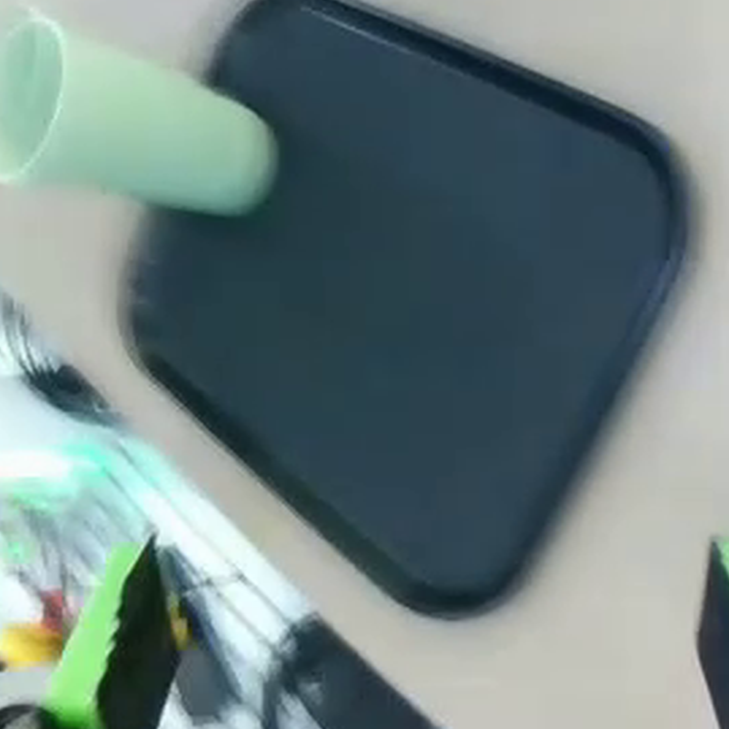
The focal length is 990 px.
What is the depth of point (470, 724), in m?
0.460
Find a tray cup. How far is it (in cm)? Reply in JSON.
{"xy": [109, 126], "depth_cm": 47.3}
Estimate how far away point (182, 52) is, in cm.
63.9
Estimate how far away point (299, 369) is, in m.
0.550
